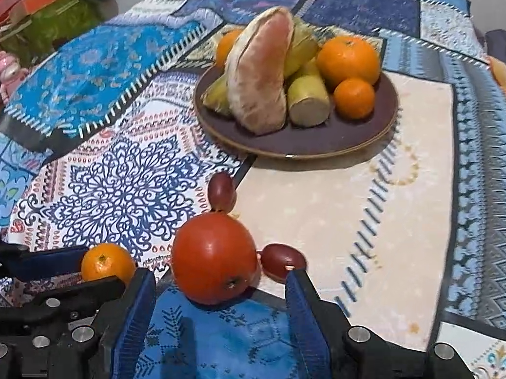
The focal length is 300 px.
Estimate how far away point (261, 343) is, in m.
0.149
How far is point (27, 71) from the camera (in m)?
0.794
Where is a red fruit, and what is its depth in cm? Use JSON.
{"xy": [215, 251], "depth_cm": 14.6}
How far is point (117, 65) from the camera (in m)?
0.354
